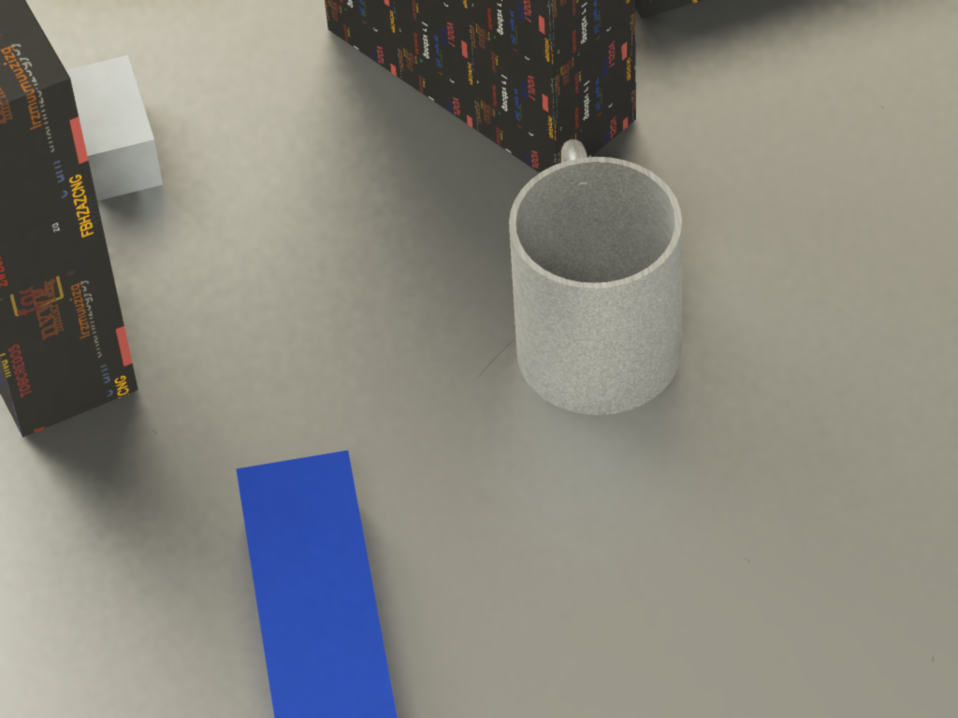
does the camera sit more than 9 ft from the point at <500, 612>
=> No
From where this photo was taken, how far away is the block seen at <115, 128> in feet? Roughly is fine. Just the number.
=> 5
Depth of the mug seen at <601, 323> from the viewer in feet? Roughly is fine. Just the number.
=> 5
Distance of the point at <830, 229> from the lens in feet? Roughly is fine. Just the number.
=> 5
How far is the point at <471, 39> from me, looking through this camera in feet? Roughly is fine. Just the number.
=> 5
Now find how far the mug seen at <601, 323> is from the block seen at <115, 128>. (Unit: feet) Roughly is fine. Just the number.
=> 1
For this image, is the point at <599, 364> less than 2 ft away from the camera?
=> No
